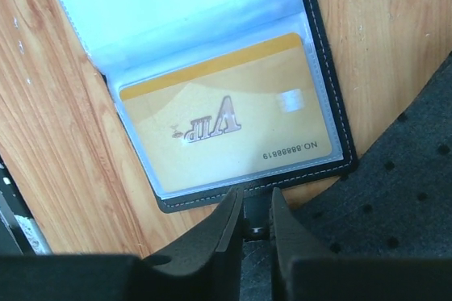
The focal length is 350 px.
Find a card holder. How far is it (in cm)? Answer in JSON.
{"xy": [198, 27], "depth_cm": 13.9}
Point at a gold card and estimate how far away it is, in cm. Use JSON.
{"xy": [227, 116], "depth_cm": 15.3}
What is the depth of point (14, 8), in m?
0.157
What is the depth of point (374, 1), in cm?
13.4
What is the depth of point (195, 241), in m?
0.087
